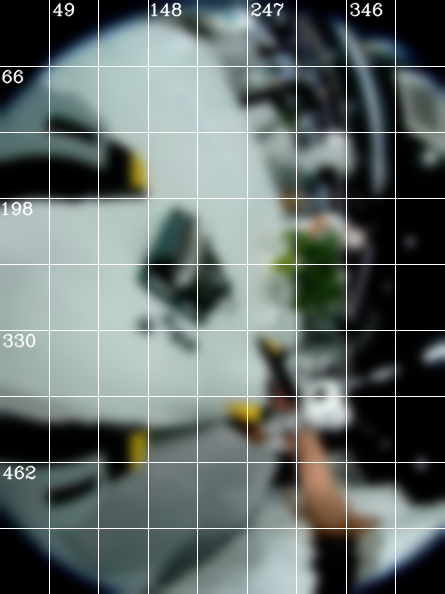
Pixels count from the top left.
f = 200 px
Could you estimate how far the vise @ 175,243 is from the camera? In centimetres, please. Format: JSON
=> {"estimate_cm": 19.6}
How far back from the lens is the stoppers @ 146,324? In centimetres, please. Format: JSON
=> {"estimate_cm": 18.8}
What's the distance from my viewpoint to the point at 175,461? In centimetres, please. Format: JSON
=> {"estimate_cm": 18.5}
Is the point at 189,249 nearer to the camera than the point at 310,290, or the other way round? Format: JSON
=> {"estimate": "point at 189,249"}
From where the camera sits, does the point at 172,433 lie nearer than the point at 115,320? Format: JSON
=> {"estimate": false}
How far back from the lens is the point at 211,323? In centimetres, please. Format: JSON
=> {"estimate_cm": 32.5}
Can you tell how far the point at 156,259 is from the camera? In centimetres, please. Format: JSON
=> {"estimate_cm": 19.5}
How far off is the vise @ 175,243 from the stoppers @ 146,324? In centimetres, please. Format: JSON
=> {"estimate_cm": 9.1}
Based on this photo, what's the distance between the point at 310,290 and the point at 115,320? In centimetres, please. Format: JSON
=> {"estimate_cm": 56.4}
